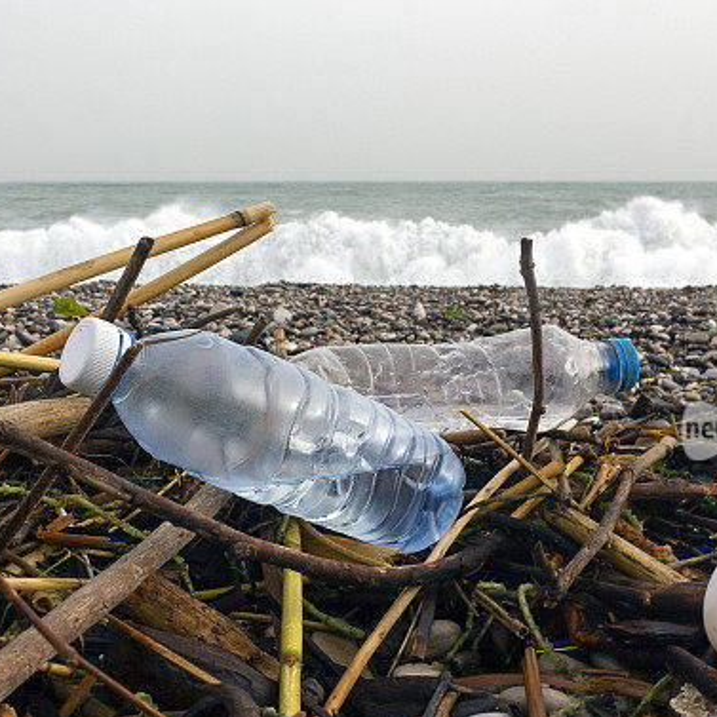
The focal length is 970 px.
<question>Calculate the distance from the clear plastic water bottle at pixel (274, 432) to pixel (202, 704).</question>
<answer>About 19.3 centimeters.</answer>
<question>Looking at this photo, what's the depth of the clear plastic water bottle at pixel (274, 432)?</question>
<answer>About 52.5 centimeters.</answer>
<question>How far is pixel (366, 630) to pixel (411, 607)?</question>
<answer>About 2.4 centimeters.</answer>
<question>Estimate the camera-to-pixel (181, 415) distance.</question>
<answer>About 50.7 centimeters.</answer>
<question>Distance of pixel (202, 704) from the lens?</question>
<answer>About 36.2 centimeters.</answer>
